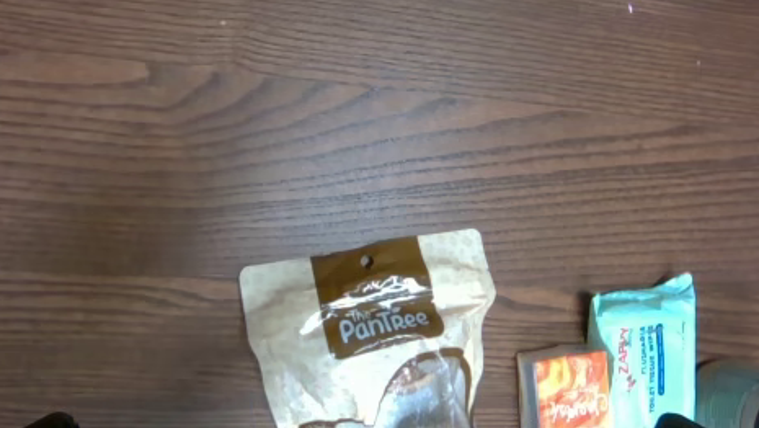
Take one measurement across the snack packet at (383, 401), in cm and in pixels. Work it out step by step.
True size ≈ 12.8 cm
Edges: (272, 415), (475, 390)
Apparent size = √((475 - 272)² + (415 - 390)²) = 205 px
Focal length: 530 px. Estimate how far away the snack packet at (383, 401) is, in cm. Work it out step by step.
Depth = focal length · true size / apparent size = 530 · 12.8 / 205 = 33.1 cm
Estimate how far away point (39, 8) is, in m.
0.289
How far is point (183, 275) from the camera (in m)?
0.310
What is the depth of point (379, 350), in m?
0.306
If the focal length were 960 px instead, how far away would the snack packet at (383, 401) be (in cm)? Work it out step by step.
Depth = focal length · true size / apparent size = 960 · 12.8 / 205 = 59.9 cm
